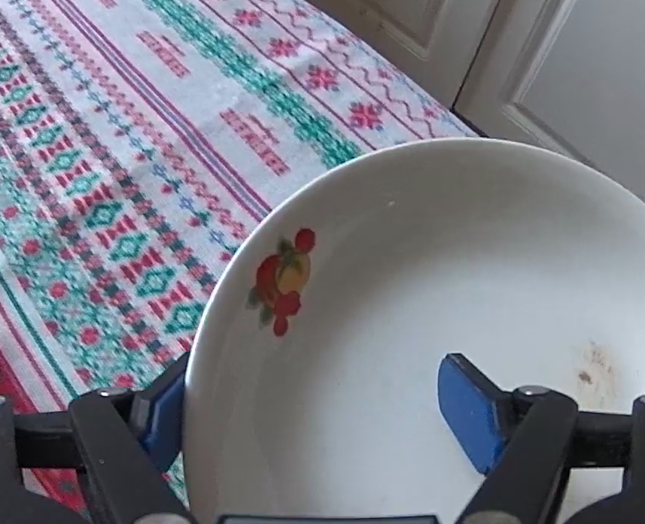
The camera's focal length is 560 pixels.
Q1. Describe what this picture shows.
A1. A black gripper with blue pads is at the rim of a white dish decorated with red and yellow fruit, with a patterned cloth and pale panelled doors behind it.

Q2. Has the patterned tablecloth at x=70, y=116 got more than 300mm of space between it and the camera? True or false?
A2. False

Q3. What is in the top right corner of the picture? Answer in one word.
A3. Doors

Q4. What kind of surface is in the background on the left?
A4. It is a cloth with red, green and blue patterned stripes on a white background.

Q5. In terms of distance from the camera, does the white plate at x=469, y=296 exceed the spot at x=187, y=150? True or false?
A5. False

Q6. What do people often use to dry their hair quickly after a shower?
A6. A hair dryer

